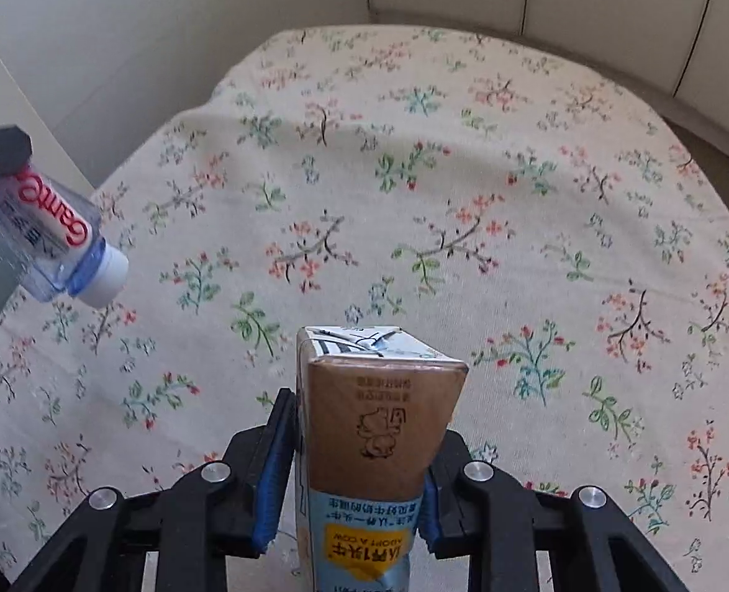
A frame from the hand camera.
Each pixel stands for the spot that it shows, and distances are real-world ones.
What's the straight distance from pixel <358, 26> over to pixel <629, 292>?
approximately 391 mm

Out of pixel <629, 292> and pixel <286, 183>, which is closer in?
pixel <629, 292>

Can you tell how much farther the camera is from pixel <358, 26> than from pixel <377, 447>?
approximately 296 mm

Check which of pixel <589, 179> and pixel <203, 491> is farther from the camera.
pixel <589, 179>

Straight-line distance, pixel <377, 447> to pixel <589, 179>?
approximately 245 mm

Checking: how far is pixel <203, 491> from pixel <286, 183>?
approximately 221 mm

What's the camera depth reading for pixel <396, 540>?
approximately 69 mm

